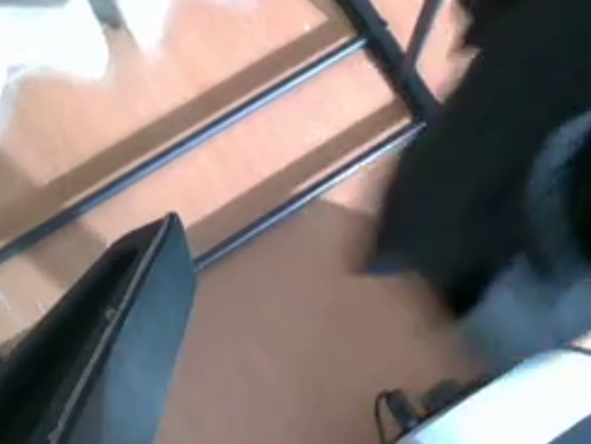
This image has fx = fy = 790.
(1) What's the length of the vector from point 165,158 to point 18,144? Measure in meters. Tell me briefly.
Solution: The straight-line distance between point 165,158 and point 18,144 is 0.212 m.
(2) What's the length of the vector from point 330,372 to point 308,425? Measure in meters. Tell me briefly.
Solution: The straight-line distance between point 330,372 and point 308,425 is 0.085 m.
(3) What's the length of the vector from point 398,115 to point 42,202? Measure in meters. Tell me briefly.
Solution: The straight-line distance between point 398,115 and point 42,202 is 0.549 m.
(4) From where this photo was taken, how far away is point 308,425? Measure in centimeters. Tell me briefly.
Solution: The z-distance from the camera to point 308,425 is 118.4 cm.
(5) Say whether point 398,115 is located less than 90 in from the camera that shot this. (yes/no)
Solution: Yes.
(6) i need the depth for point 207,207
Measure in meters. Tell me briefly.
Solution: In this image, the depth of point 207,207 is roughly 1.241 m.
